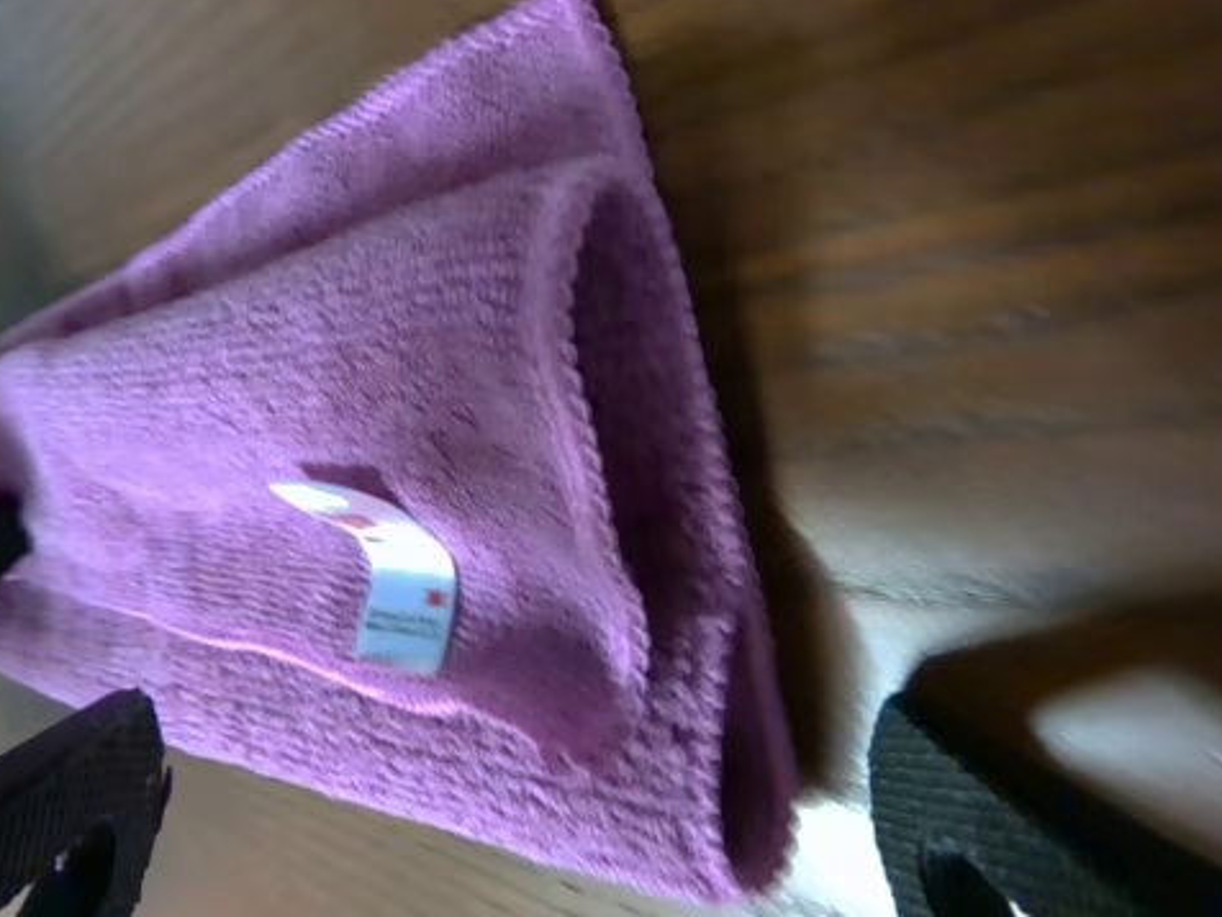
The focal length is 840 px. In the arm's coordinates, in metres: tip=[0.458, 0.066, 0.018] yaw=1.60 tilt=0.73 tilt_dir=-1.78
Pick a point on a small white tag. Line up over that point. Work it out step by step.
Small white tag: at (404, 630)
Going straight down, the gripper lands at: (571, 711)
Error right in the image ≈ -0.033 m
Error up in the image ≈ -0.001 m
Image right, in the arm's axes = (cos(yaw), sin(yaw)) = (cos(1.60), sin(1.60)) = (-0.029, 1.000)
Image up, in the arm's axes = (-sin(yaw), cos(yaw)) = (-1.000, -0.029)
Move = error right * image right + error up * image up = -0.033 * (-0.029, 1.000) + (-0.001) * (-1.000, -0.029) = (0.002, -0.033) m
New position = tip + move = (0.458, 0.066) + (0.002, -0.033) = (0.460, 0.033) m
Length of the move = sqrt(0.002^2 + (-0.033)^2) = 0.033 m
Already lined up (within 0.02 m)? 0.033 >= 0.02, so no
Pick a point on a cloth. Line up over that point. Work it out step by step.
Cloth: at (399, 330)
Going straight down, the gripper lands at: (571, 711)
Error right in the image ≈ -0.027 m
Error up in the image ≈ 0.045 m
Image right, in the arm's axes = (cos(yaw), sin(yaw)) = (cos(1.60), sin(1.60)) = (-0.029, 1.000)
Image up, in the arm's axes = (-sin(yaw), cos(yaw)) = (-1.000, -0.029)
Move = error right * image right + error up * image up = -0.027 * (-0.029, 1.000) + 0.045 * (-1.000, -0.029) = (-0.044, -0.028) m
New position = tip + move = (0.458, 0.066) + (-0.044, -0.028) = (0.414, 0.038) m
Length of the move = sqrt((-0.044)^2 + (-0.028)^2) = 0.052 m
Already lined up (within 0.02 m)? 0.052 >= 0.02, so no
